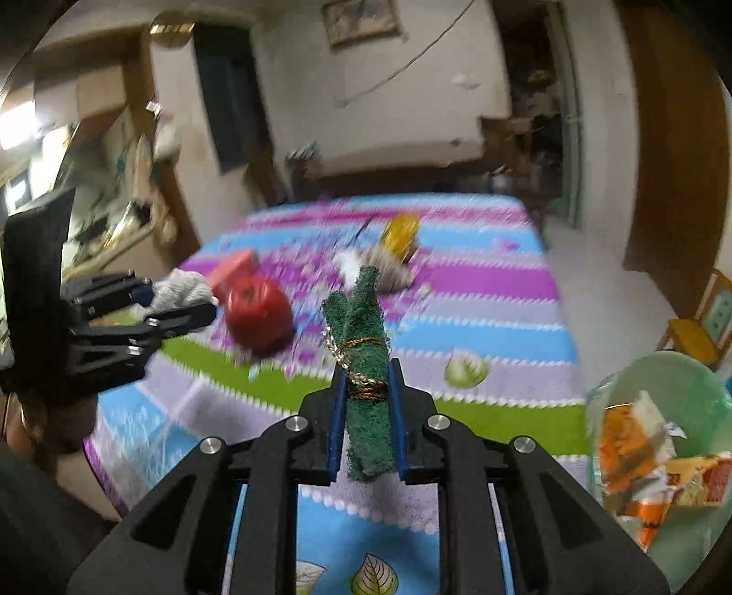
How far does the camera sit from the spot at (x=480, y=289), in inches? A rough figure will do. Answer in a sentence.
The range from the camera to the spot at (x=480, y=289) is 12 in.
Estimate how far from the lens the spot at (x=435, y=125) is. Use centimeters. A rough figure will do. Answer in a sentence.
In camera coordinates, the spot at (x=435, y=125) has a depth of 179 cm.
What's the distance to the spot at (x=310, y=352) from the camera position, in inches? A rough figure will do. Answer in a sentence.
The distance from the camera to the spot at (x=310, y=352) is 11 in.
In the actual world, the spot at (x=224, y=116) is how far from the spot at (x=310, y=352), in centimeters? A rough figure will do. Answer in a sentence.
Between the spot at (x=224, y=116) and the spot at (x=310, y=352), the distance is 214 cm.
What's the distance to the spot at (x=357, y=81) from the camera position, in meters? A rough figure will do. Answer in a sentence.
The z-distance from the camera to the spot at (x=357, y=81) is 1.72 m.
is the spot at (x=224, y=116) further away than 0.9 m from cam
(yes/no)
yes
